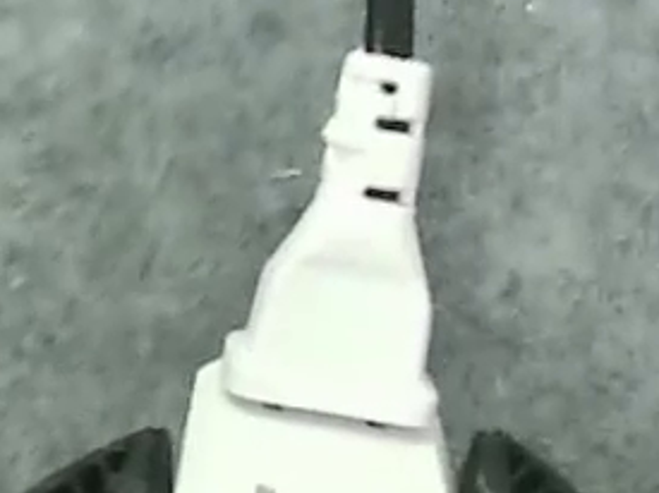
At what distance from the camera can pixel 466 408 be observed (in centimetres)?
14.4

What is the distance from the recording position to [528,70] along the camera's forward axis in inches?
5.84

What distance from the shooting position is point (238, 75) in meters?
0.143

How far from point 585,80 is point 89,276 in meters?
0.071

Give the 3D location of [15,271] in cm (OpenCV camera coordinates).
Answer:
(-4.0, 0.3, 13.7)

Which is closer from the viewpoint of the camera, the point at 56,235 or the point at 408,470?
the point at 408,470

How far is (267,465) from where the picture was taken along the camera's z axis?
0.114 meters

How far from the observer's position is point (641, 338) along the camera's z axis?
0.148 meters

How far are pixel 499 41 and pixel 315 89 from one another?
1.01 inches

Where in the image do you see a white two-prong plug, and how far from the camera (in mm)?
(343, 307), 118 mm

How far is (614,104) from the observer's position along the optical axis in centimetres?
15.0

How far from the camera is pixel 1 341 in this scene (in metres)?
0.136

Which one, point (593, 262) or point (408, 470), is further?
point (593, 262)

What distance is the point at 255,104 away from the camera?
14.3cm

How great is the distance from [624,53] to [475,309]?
4.0 centimetres

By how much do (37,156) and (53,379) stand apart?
0.029m

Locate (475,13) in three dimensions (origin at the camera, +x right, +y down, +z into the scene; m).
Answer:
(0.019, -0.031, 0.148)
